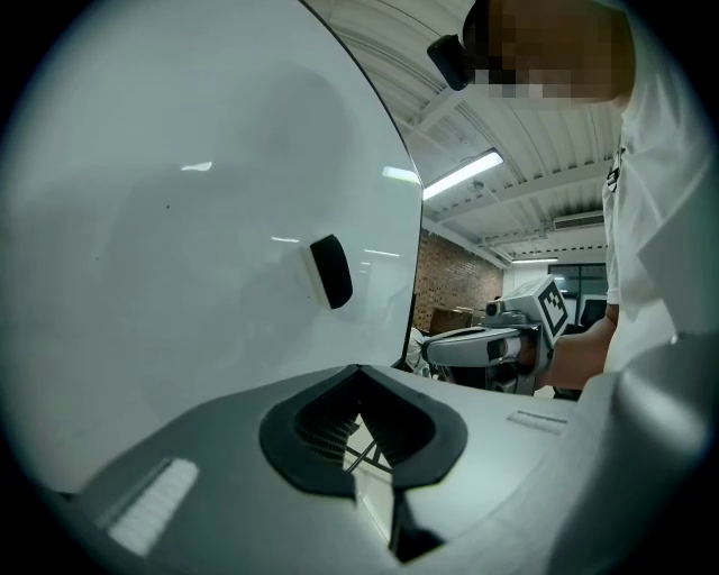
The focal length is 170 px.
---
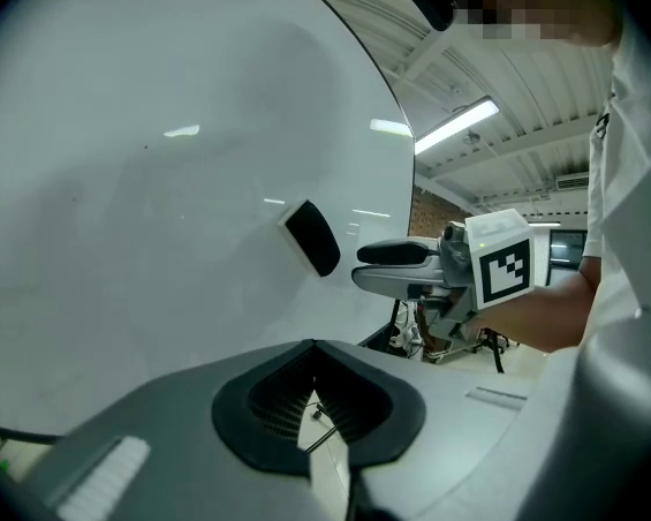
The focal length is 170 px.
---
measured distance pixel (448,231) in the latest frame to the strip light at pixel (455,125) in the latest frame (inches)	84.5
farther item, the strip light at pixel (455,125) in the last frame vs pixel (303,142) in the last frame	strip light at pixel (455,125) in the last frame
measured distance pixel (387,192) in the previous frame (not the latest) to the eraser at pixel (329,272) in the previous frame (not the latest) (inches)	14.3
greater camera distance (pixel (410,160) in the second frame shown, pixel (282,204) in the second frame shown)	pixel (410,160) in the second frame shown
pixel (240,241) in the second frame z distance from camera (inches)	7.6
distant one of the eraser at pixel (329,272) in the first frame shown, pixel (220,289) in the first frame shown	eraser at pixel (329,272) in the first frame shown
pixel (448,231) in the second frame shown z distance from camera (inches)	6.9
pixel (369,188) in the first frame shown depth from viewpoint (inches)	15.3
